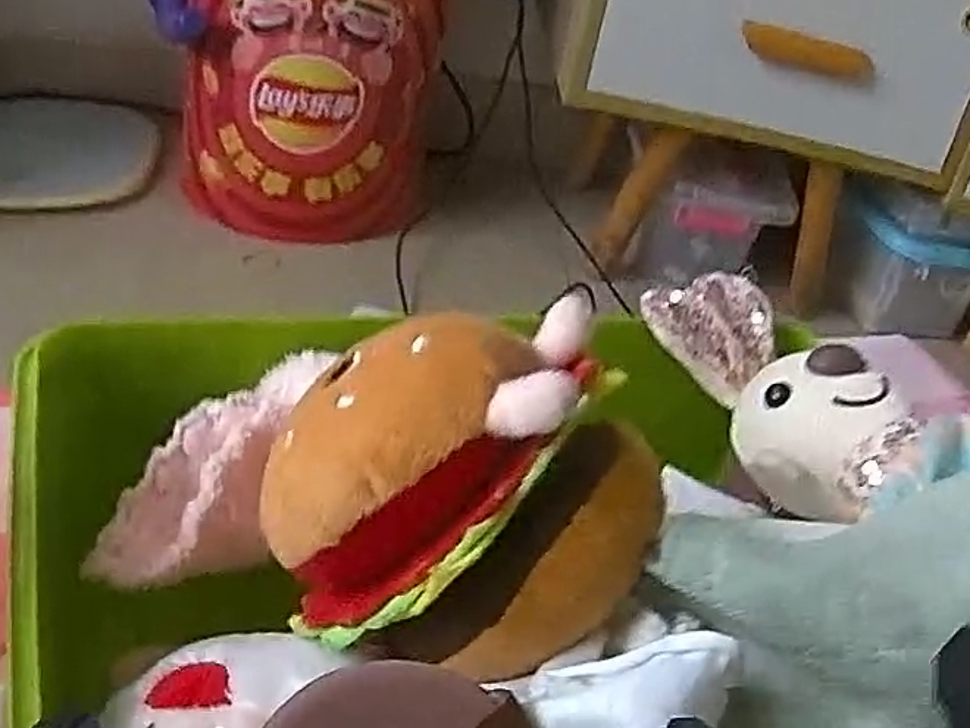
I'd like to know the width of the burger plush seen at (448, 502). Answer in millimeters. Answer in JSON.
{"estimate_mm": 77}
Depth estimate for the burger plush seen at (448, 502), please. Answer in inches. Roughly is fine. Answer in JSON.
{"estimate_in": 8}
